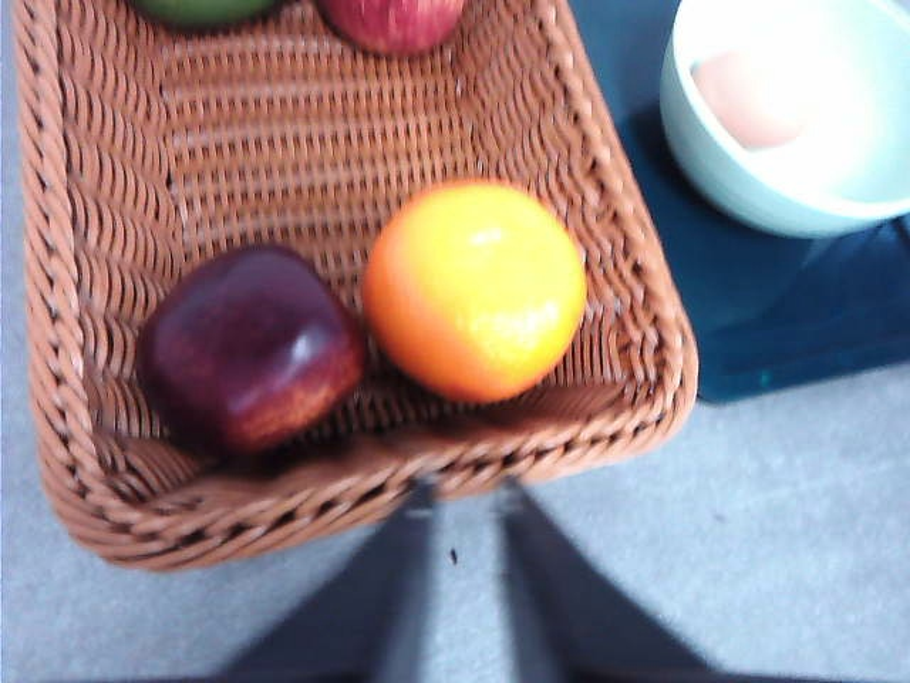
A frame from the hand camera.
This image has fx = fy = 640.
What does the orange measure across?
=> 7.3 centimeters
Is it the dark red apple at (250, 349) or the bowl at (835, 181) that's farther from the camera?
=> The bowl
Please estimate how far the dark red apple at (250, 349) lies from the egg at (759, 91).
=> 28.5 centimeters
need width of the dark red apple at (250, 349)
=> 6.1 centimeters
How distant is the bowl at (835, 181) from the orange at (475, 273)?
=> 21.5 centimeters
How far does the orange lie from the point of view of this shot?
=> 20.2 centimeters
